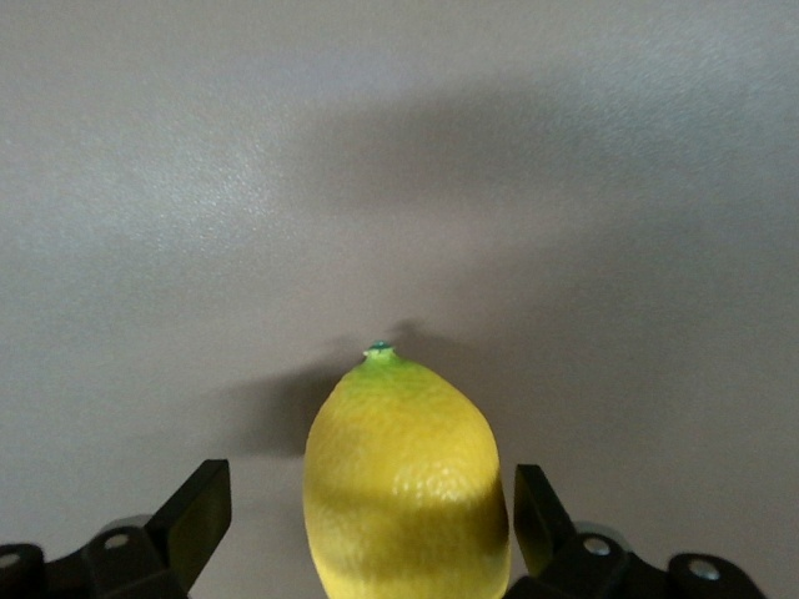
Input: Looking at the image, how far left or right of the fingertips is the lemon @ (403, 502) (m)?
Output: That's 0.011 metres to the right.
